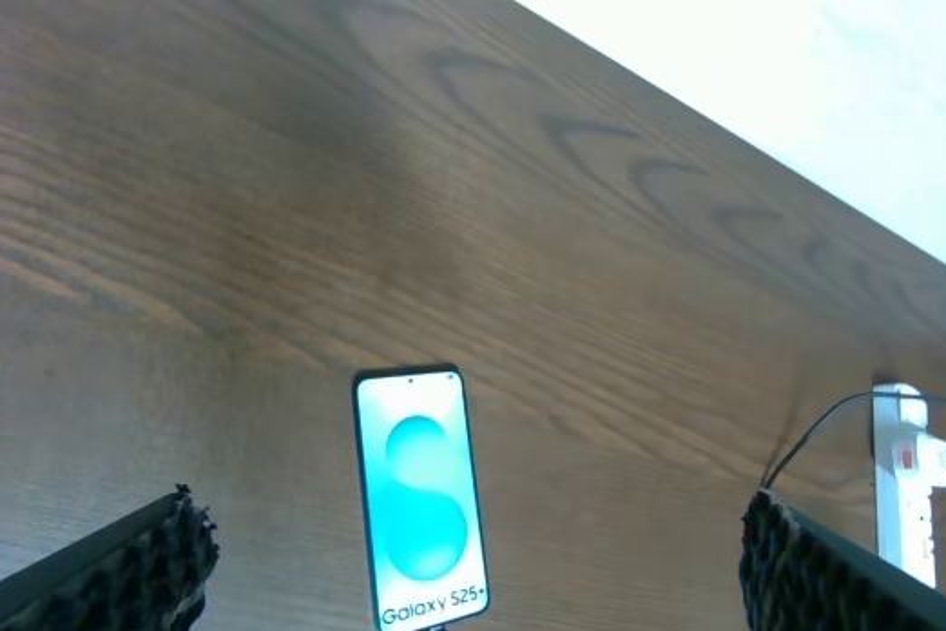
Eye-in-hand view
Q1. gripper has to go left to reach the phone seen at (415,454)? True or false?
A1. True.

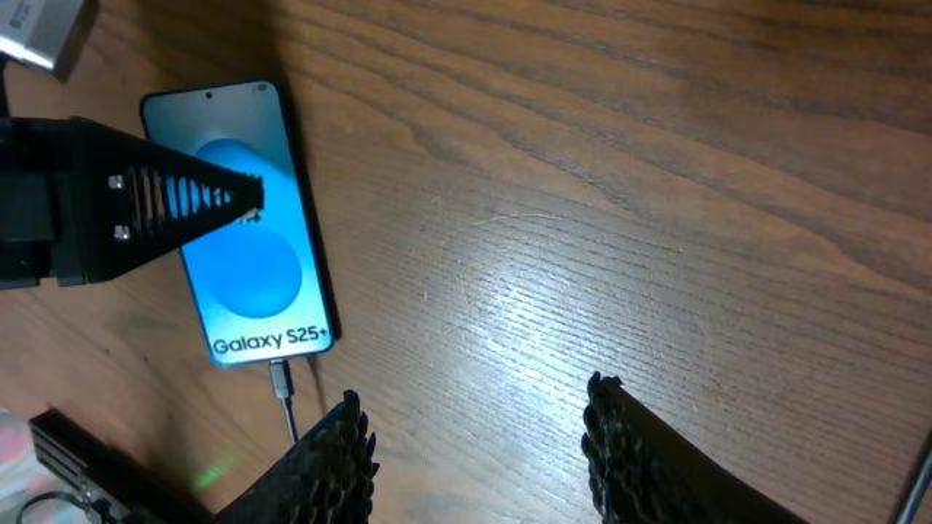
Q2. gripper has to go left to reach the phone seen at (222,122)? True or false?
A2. True.

